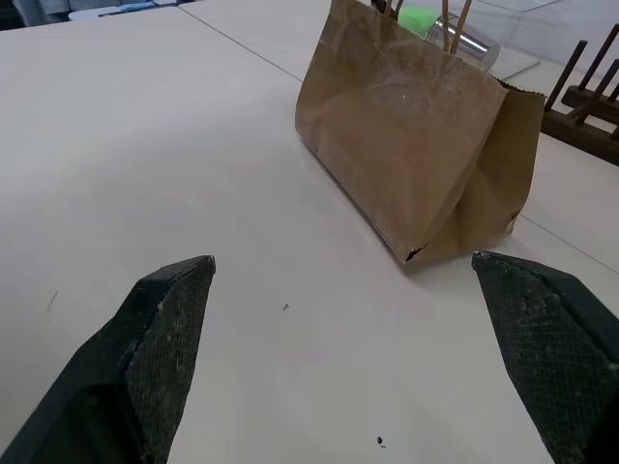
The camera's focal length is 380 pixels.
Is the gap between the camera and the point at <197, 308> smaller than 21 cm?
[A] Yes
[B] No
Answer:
A
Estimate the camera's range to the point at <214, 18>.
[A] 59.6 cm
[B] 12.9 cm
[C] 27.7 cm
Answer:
A
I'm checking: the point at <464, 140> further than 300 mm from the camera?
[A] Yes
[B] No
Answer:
B
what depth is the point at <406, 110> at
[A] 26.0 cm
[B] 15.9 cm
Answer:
A
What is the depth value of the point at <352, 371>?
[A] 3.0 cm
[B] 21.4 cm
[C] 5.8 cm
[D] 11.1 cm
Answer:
B
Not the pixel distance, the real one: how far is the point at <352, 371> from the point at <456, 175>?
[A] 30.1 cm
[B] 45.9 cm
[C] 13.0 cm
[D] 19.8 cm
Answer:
C
